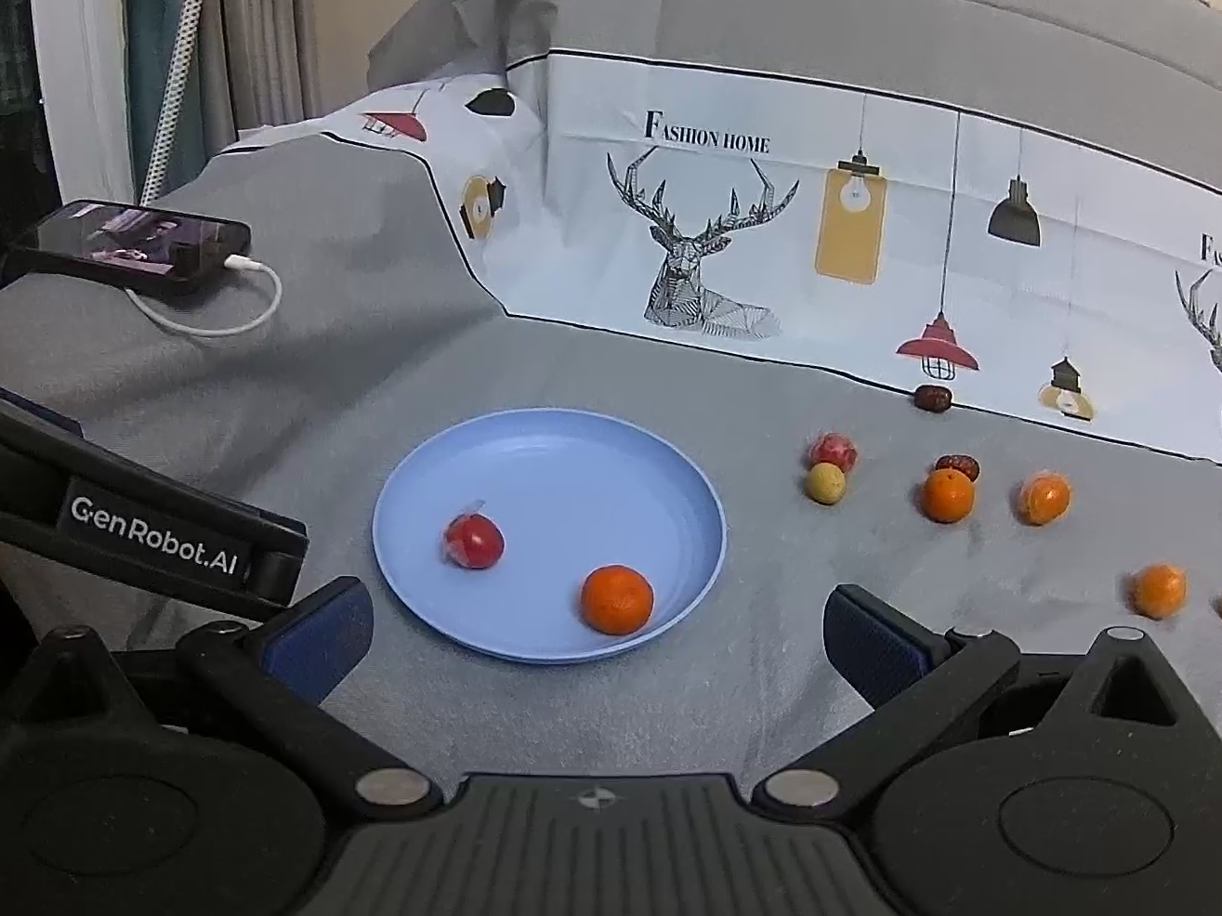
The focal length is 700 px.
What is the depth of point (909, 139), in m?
0.59
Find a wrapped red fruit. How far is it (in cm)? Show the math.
Position in the image: (474, 541)
Edges: (452, 521), (494, 564)
Apparent size = sqrt((494 - 452)^2 + (564 - 521)^2) = 60 px
True size: about 3.3 cm
Depth = focal length * true size / apparent size = 700 * 3.3 / 60 = 38.5 cm
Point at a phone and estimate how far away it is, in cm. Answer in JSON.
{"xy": [133, 245], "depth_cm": 33.0}
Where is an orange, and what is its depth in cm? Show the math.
Position in the image: (616, 598)
Edges: (579, 600), (654, 600)
Apparent size = 654 - 579 = 75 px
True size: about 3.8 cm
Depth = focal length * true size / apparent size = 700 * 3.8 / 75 = 35.5 cm
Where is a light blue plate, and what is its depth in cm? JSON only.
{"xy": [551, 480], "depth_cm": 43.5}
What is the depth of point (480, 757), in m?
0.29
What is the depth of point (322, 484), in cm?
41.4
